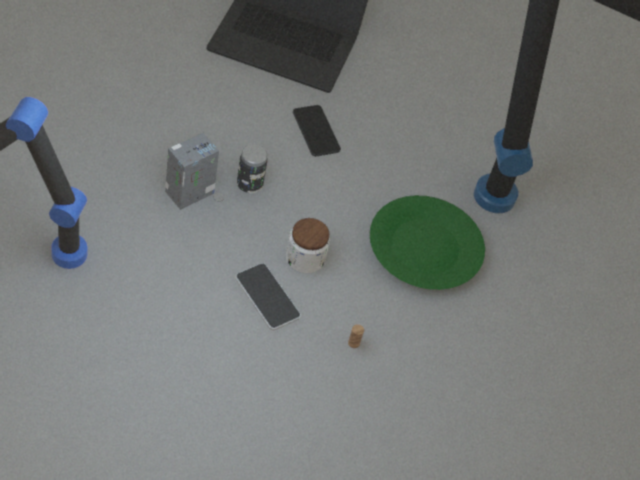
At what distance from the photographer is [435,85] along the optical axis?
302.8 centimetres

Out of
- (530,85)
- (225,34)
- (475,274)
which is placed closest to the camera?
(530,85)

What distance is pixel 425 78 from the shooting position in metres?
3.038

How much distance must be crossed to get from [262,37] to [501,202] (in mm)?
750

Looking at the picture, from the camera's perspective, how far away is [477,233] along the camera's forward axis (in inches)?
107.30

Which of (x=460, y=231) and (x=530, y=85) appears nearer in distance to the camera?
(x=530, y=85)

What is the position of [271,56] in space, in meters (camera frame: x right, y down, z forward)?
(-0.121, -0.458, 2.988)

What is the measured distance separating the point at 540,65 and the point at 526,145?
9.99 inches

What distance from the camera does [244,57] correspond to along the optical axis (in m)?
2.972

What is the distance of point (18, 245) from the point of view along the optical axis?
8.354 ft

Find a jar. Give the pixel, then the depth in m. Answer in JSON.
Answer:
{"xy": [252, 168], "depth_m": 2.653}

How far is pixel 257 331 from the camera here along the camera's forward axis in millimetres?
2503

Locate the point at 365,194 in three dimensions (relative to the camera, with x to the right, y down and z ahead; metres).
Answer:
(0.105, -0.105, 2.775)

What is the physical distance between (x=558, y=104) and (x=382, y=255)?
2.377 ft

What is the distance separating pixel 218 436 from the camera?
2343 mm

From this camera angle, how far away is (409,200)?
9.045 ft

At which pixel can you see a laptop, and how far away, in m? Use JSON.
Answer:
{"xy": [291, 37], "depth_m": 3.038}

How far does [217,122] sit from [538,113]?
2.677 feet

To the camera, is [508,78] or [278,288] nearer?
[278,288]
